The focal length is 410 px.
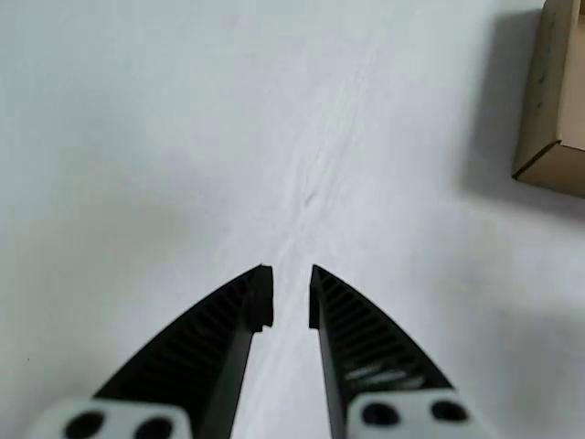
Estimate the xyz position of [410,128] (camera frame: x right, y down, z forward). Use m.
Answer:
(0.081, -0.056, 0.270)

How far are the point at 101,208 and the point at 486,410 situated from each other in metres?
0.249

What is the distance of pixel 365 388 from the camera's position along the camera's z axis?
8.1 centimetres

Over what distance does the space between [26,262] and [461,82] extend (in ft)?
0.977

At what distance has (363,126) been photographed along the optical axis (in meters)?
0.270

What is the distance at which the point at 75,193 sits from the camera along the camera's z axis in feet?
0.848

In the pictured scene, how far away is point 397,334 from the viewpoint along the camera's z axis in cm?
9.7

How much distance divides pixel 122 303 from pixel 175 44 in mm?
176

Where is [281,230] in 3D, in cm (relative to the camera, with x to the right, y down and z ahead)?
(-0.2, 1.0, 25.1)

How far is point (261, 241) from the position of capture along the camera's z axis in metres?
0.249

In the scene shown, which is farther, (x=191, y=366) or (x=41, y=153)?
(x=41, y=153)

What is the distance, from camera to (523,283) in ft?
0.795

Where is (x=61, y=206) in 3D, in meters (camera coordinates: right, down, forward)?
(-0.138, -0.005, 0.256)

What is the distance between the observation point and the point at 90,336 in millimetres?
236

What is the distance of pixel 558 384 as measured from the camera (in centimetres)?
22.7

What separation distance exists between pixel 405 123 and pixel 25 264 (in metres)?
0.250

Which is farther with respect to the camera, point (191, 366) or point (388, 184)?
point (388, 184)

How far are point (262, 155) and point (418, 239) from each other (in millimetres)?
109

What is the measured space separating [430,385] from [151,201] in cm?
21.2

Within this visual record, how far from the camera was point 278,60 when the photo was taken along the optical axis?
0.284 m

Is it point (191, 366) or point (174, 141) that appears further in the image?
point (174, 141)
